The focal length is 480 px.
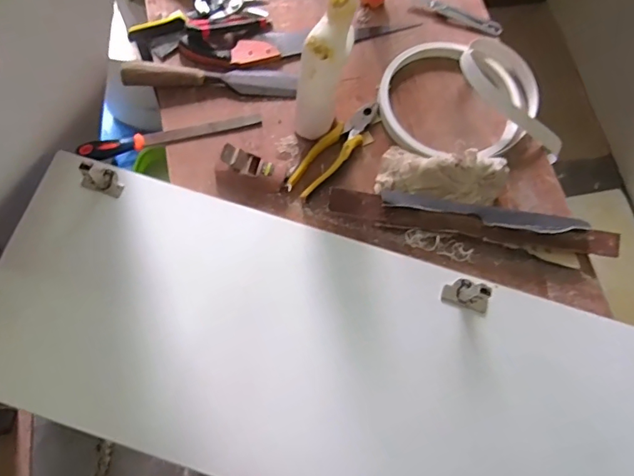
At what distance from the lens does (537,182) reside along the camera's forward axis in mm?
794

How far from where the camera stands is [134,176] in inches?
27.97

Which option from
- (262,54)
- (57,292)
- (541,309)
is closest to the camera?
(57,292)

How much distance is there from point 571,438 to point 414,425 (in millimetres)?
213

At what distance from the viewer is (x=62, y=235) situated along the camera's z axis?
0.642m

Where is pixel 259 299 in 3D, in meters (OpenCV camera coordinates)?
(-0.082, 0.086, 0.669)

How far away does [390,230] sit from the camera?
2.394 ft

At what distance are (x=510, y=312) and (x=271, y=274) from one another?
0.340 meters

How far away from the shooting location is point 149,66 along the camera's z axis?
2.458ft

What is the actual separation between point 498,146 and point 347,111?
0.248 meters

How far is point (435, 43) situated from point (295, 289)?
497 millimetres

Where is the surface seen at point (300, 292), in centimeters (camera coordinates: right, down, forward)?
(-2.5, 7.6, 67.1)

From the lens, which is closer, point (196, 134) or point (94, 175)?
point (94, 175)

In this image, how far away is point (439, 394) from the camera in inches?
26.28

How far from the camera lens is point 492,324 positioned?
69.4cm

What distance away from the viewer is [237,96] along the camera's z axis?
2.585 feet

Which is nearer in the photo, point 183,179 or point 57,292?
point 57,292

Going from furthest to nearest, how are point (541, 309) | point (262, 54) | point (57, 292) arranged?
point (262, 54) → point (541, 309) → point (57, 292)

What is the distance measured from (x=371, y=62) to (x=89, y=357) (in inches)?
25.47

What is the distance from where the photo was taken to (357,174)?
0.767m

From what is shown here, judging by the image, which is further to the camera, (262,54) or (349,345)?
(262,54)

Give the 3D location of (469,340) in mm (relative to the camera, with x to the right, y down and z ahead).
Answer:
(210, 142, 686)

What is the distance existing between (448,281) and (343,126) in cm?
29.0
